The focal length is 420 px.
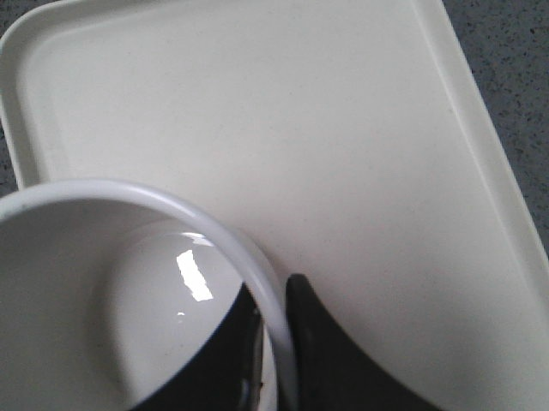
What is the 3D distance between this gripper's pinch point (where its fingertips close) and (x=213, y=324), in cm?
6.6

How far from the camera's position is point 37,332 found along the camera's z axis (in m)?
0.141

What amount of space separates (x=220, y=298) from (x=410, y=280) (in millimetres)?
92

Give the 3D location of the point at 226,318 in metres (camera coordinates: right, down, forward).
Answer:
(-0.010, 0.027, 0.092)

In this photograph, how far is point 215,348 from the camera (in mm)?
79

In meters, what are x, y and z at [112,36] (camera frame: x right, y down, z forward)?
(-0.079, -0.079, 0.211)

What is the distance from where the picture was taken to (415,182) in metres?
0.212

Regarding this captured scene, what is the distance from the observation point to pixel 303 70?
21.7 centimetres

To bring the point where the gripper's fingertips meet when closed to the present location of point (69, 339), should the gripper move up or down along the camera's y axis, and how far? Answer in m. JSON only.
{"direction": "down", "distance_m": 0.020}

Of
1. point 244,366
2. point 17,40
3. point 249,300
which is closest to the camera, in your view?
point 244,366

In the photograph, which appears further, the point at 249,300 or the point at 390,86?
the point at 390,86

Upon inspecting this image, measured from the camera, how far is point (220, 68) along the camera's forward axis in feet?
0.700

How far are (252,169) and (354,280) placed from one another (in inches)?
2.87

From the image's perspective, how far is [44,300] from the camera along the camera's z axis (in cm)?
14.3

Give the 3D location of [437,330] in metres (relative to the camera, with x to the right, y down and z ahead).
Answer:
(0.078, 0.064, 0.201)

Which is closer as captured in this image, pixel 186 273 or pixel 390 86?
pixel 186 273

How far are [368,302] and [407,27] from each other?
143 millimetres

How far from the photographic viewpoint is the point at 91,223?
0.133 meters

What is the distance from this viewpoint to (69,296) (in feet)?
0.507

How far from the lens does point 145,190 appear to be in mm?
102

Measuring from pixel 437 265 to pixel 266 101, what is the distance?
116mm

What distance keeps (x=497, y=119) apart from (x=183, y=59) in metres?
0.164

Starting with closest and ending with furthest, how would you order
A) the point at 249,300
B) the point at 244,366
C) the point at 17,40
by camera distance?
the point at 244,366 < the point at 249,300 < the point at 17,40

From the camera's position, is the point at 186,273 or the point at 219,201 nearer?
the point at 186,273

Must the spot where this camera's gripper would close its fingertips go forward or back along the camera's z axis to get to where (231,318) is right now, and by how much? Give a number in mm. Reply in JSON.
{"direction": "back", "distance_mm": 25}

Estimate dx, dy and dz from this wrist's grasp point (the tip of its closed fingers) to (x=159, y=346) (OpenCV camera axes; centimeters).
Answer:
(-4.8, 2.8, 5.4)

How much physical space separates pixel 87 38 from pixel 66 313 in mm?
134
